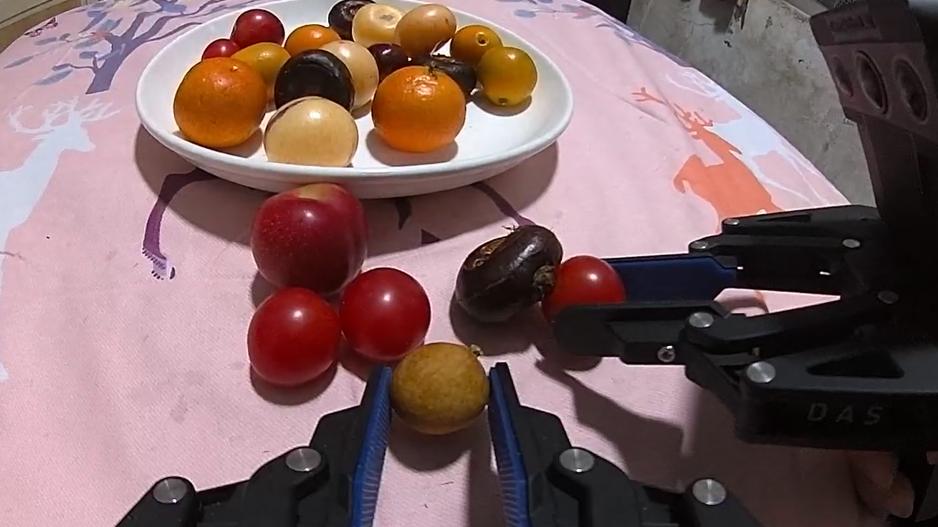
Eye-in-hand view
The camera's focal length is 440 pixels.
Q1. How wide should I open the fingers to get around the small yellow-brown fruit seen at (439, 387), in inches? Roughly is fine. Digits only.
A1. 1

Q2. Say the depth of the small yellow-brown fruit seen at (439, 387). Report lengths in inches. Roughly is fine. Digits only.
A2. 4

